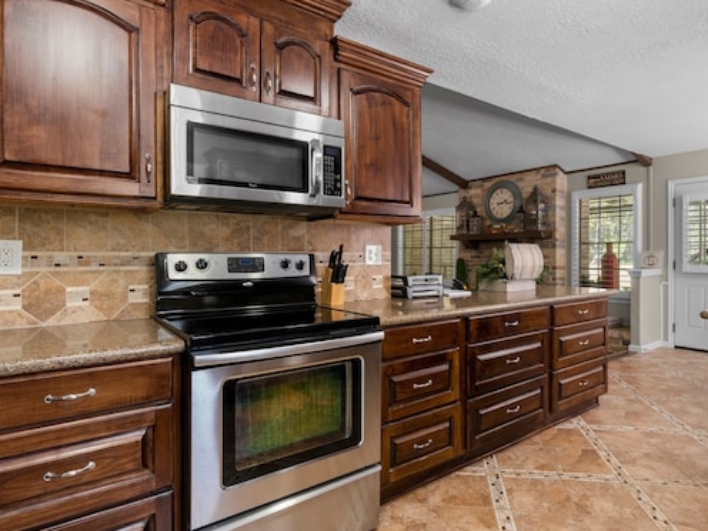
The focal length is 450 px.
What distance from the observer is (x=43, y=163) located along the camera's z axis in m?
1.54

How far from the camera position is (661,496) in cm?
200

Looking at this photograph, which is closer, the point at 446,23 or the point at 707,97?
the point at 446,23

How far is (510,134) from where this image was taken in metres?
5.46

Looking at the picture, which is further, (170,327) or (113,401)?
(170,327)

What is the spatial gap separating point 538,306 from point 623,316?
382 centimetres

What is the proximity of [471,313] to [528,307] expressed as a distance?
1.68 ft

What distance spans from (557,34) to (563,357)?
6.22ft

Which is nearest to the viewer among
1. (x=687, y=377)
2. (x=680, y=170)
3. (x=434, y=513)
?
(x=434, y=513)

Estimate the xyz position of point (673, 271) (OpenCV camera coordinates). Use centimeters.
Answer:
(373, 7, 500)

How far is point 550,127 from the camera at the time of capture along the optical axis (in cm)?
508

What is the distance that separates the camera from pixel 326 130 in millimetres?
2016

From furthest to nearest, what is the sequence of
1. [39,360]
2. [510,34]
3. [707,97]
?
[707,97] → [510,34] → [39,360]

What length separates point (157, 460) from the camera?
1453 millimetres

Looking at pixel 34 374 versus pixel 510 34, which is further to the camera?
pixel 510 34

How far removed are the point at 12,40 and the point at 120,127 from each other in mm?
359

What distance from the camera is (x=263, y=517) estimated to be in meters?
1.59

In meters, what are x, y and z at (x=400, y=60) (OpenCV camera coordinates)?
(0.24, -1.05, 2.30)

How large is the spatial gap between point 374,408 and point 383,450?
0.86 feet

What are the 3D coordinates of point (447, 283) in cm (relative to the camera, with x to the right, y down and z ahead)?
(83, 16, 396)

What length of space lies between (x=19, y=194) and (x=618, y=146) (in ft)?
17.1

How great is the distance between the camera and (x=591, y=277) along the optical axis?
5815 millimetres

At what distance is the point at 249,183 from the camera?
1.84 m
